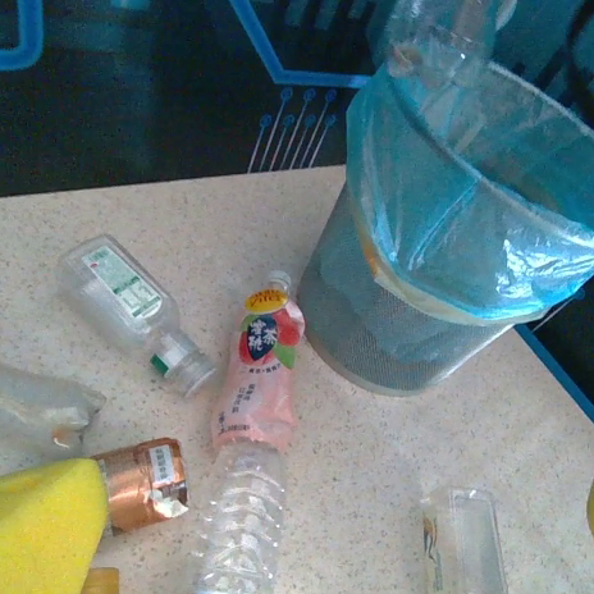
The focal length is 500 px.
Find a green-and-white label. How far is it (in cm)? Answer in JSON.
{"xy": [137, 297], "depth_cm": 43.5}
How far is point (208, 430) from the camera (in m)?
0.45
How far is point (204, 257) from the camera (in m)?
0.57
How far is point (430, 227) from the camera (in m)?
0.37
